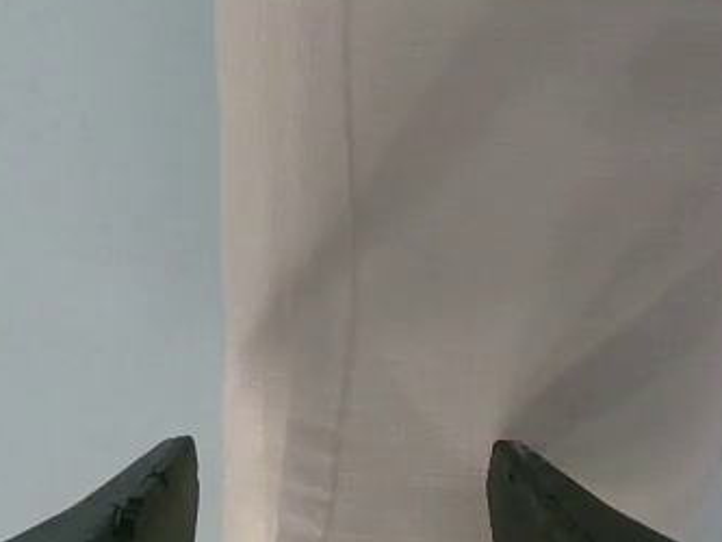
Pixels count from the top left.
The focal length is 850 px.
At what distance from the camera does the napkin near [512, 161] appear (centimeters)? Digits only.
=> 14.6
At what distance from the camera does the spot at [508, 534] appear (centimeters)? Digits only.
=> 12.9
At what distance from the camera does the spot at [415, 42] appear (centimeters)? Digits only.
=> 14.4
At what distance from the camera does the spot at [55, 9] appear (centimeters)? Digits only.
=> 16.3
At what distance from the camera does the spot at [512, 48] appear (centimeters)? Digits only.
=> 14.0
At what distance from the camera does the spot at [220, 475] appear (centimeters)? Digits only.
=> 19.4
